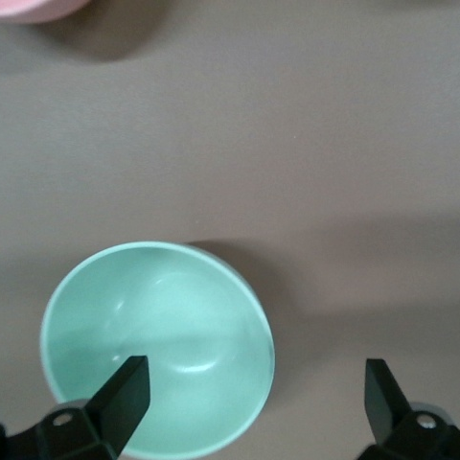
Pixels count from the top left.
Is the green bowl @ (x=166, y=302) to the gripper's left or to its right? left
How far does the TCP still need to travel forward to reach the level of the green bowl? In centimetres, please. 9.6 centimetres
